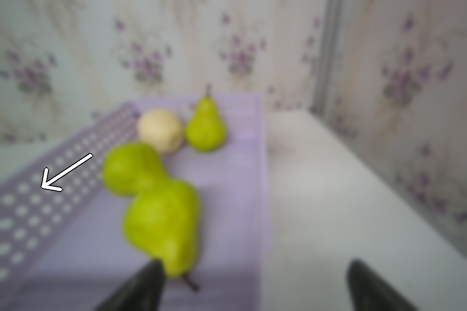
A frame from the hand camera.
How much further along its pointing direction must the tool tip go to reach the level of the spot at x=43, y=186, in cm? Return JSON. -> {"answer_cm": 10.9}
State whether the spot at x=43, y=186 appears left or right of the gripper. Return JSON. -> {"answer": "left"}
